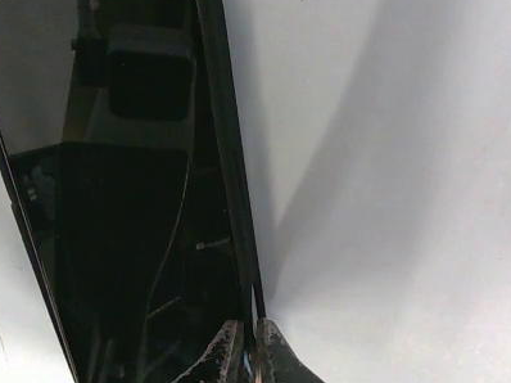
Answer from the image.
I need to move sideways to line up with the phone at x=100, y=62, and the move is 1.5 inches to the left.
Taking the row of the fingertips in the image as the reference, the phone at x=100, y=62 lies above it.
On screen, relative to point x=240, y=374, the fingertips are higher.
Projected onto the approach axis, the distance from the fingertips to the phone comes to 1.7 inches.
